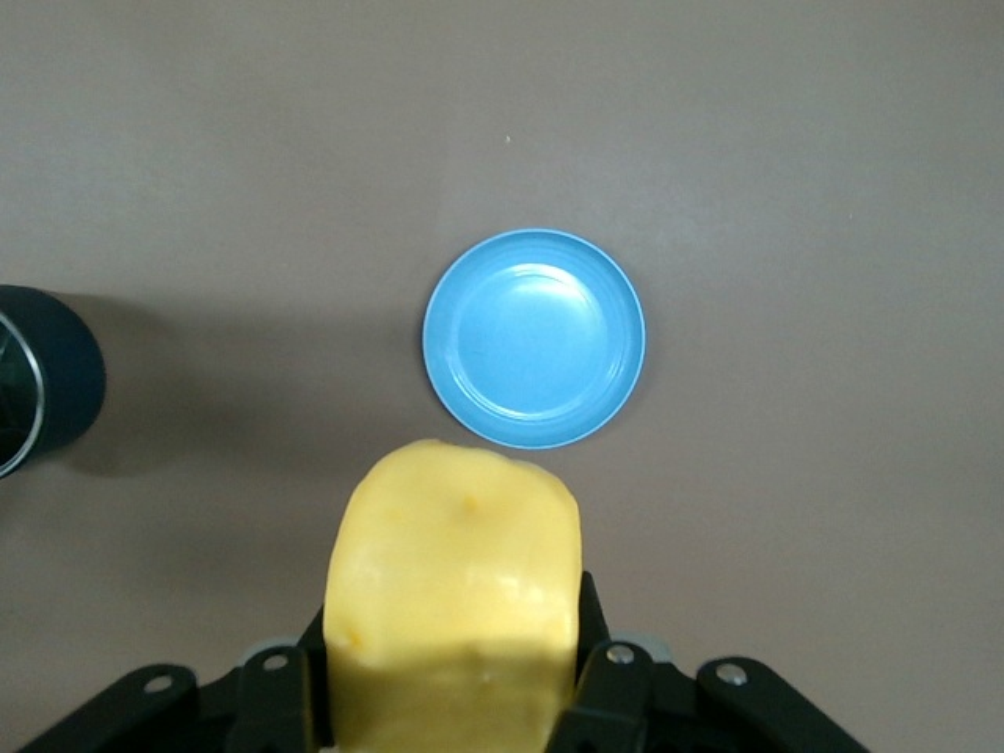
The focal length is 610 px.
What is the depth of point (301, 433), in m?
0.58
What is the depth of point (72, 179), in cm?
53.9
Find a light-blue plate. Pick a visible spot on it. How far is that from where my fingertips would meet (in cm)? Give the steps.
Where the fingertips would meet: at (465, 599), depth ≈ 16.4 cm
Light-blue plate: at (535, 320), depth ≈ 55.5 cm
Forward = object depth - fingertip depth = 55.5 - 16.4 = 39.1 cm
Right of the fingertips ≈ 3.8 cm
Down from the fingertips ≈ -11.3 cm
Total distance = √(forward² + right² + down²) = √(39.1² + 3.8² + (-11.3)²) = 40.9 cm
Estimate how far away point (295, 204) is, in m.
0.54
